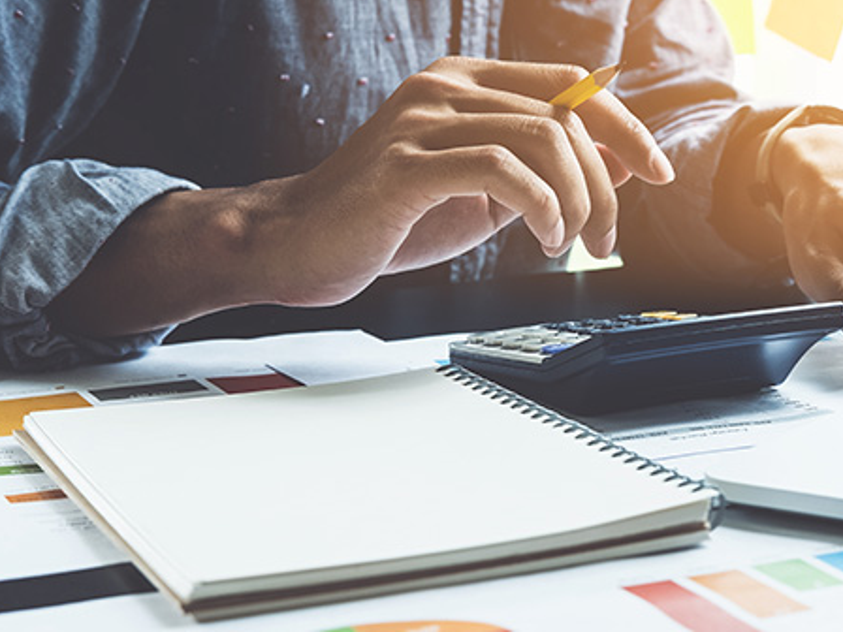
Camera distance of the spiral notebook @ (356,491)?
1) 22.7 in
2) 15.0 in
1
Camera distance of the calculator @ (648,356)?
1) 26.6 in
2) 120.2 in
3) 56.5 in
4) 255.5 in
1
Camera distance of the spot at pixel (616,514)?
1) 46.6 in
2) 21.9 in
2
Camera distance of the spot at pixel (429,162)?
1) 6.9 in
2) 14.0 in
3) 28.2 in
3
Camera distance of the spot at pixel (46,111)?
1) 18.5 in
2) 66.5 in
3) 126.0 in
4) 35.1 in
4
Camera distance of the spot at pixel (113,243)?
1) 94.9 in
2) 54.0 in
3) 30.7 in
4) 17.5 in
3
